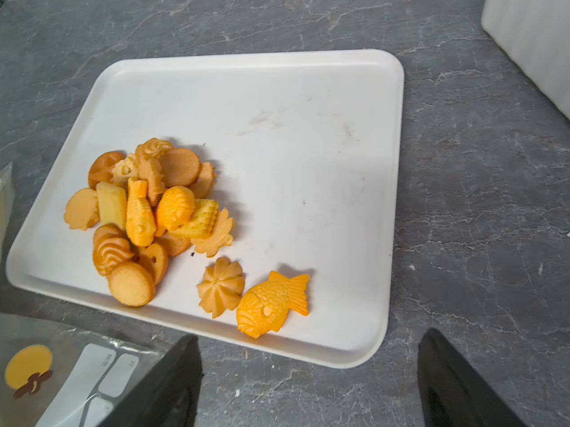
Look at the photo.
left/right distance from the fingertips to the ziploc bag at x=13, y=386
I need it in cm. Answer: left: 26.5cm
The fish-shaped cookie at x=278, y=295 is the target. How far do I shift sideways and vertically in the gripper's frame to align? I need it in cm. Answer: left: 2.2cm / down: 8.6cm
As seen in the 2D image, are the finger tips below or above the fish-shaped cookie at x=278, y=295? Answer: below
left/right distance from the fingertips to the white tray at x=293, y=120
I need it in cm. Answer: left: 1.5cm
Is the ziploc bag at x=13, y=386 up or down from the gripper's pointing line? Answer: down
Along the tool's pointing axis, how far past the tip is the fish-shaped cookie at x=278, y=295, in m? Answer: approximately 0.111m
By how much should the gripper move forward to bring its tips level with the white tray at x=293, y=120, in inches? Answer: approximately 9.7in
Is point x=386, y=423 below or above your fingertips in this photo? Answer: below
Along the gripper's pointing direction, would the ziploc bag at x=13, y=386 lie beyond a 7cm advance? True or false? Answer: true
